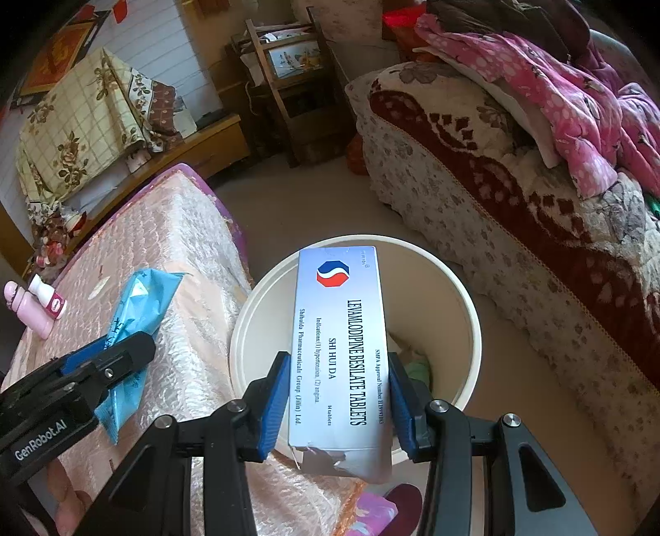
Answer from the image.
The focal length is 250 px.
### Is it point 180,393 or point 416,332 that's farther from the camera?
Point 416,332, I'd say.

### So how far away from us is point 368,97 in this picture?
The depth is 481 mm.

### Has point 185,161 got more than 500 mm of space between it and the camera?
yes

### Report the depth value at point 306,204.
Somewhere near 1043 mm.

